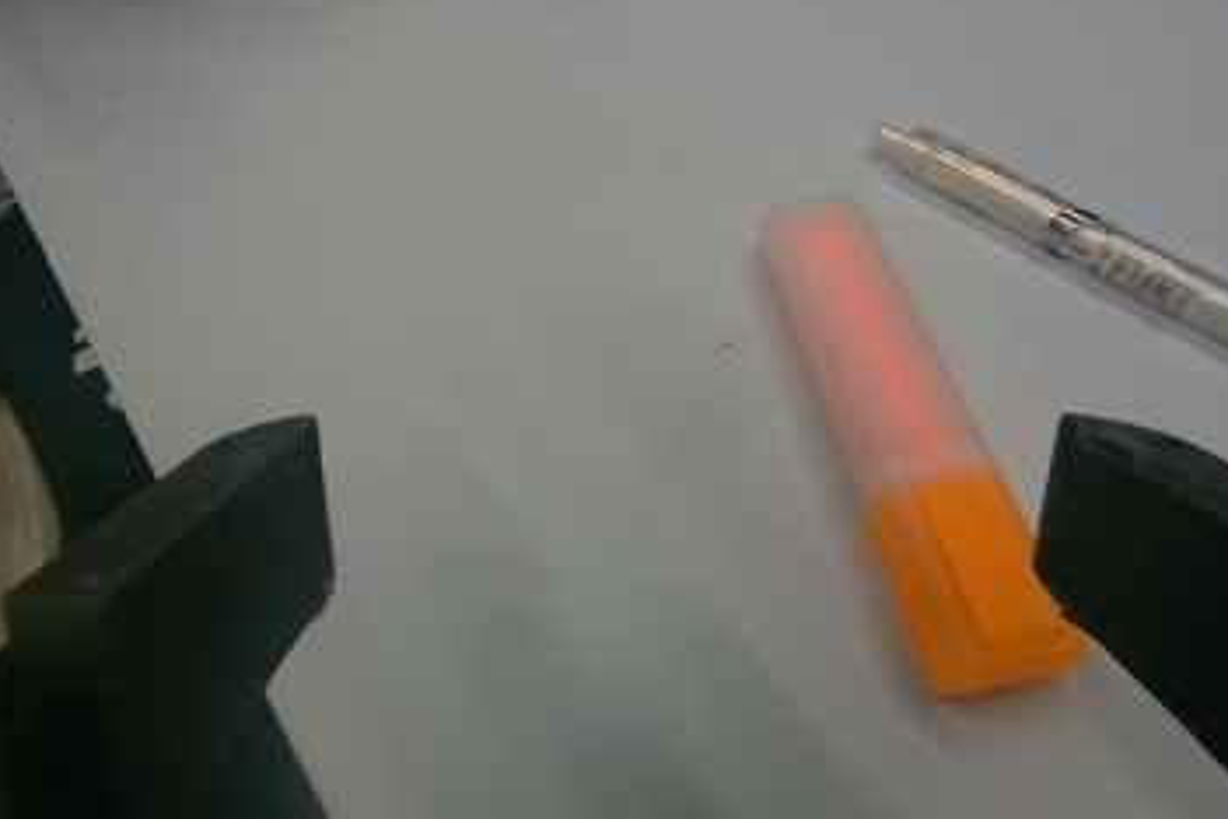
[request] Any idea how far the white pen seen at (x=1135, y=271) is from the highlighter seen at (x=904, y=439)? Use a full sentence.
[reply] The white pen and the highlighter are 8.2 cm apart.
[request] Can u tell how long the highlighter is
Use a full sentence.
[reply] The overall length of the highlighter works out to 11.4 cm.
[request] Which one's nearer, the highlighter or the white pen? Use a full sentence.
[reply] Between the white pen and the highlighter, the nearer to the camera turns out to be the highlighter.
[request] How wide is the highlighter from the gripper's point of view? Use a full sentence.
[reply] The true width of the highlighter is 2.7 cm.
